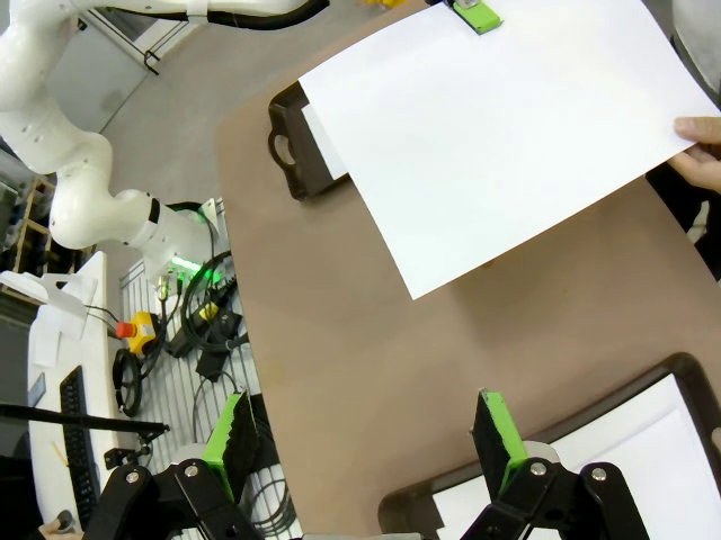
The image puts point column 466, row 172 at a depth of 27.4 centimetres.
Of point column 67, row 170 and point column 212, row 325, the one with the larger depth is point column 212, row 325.
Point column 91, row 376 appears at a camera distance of 88.9 centimetres.
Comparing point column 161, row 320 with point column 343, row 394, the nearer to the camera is point column 343, row 394.
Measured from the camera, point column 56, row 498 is 82.3 centimetres away.
